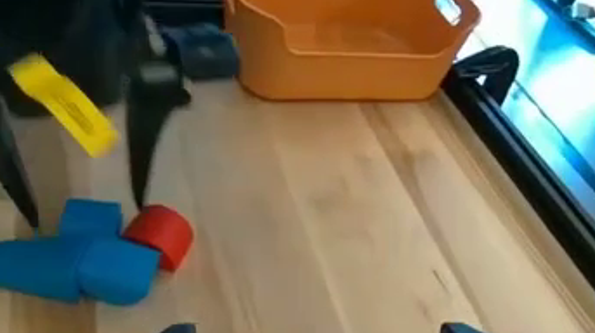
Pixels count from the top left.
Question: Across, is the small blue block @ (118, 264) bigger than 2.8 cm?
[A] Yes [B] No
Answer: A

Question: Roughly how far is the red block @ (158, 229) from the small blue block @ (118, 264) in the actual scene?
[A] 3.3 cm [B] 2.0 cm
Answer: A

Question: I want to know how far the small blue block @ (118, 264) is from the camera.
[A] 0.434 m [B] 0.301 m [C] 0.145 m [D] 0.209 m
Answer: B

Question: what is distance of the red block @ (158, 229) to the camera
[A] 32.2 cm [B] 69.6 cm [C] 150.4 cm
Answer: A

